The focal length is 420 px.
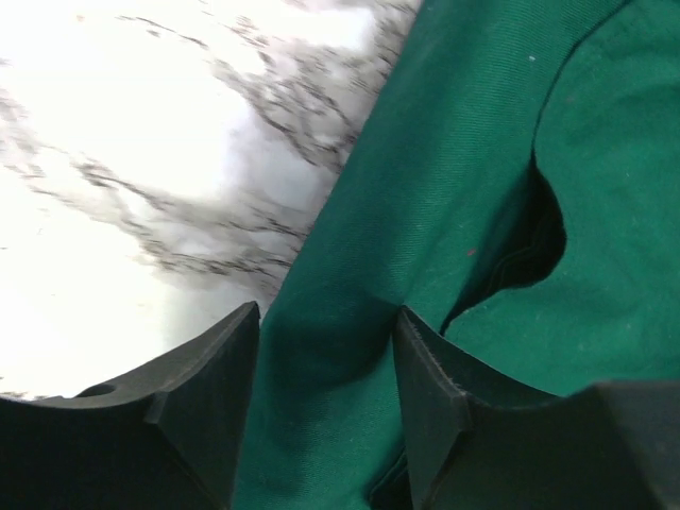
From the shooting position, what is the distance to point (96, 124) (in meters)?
0.15

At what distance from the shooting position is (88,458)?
2.10 inches

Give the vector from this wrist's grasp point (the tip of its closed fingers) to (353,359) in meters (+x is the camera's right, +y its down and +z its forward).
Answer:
(0.010, 0.017, 0.002)

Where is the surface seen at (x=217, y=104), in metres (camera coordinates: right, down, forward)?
(-0.050, -0.061, 0.163)

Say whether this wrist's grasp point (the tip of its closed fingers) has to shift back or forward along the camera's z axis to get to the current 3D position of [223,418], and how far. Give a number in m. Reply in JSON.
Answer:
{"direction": "back", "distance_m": 0.042}

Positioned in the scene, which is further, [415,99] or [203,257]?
[203,257]

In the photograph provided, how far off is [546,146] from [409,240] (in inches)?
3.89

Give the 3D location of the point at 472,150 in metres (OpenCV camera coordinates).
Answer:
(0.048, -0.041, 0.156)

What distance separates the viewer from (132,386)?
0.08 m

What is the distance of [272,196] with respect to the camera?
7.15 inches

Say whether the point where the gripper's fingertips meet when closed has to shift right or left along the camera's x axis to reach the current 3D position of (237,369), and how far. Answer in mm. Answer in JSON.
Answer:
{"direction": "left", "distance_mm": 24}

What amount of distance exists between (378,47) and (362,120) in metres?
0.03

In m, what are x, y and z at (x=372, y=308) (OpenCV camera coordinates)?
(0.010, 0.017, 0.148)

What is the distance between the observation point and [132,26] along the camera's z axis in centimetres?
14.6

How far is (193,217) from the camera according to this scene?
0.17 metres

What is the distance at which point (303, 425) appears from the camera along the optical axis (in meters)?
0.16

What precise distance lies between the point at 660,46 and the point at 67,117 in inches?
10.09

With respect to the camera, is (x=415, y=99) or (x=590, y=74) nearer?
(x=415, y=99)

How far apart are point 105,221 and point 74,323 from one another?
1.84 inches

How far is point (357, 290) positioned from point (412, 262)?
0.02m

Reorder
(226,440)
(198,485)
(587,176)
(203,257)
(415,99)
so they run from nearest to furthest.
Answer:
1. (198,485)
2. (226,440)
3. (415,99)
4. (203,257)
5. (587,176)

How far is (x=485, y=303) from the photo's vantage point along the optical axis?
217 millimetres

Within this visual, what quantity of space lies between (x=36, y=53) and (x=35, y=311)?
97mm

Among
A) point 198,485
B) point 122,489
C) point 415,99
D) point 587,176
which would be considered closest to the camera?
point 122,489

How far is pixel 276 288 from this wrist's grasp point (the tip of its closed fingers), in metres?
0.05

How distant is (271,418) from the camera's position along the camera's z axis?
0.522ft

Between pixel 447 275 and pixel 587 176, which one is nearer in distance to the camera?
pixel 447 275
